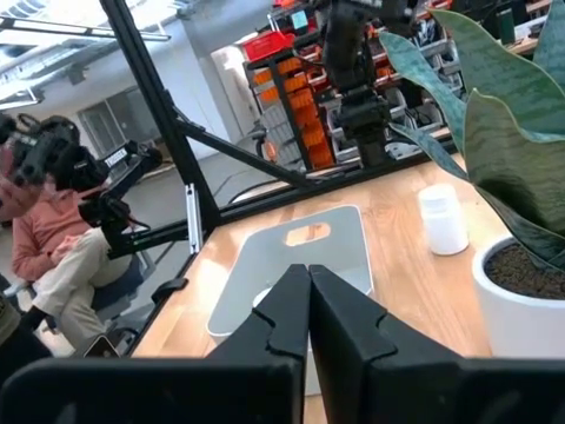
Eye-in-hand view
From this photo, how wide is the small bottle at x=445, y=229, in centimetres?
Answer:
Approx. 3.9 centimetres
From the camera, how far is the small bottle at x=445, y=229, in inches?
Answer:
Approx. 16.0 inches
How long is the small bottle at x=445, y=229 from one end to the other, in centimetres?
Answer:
Approx. 7.6 centimetres
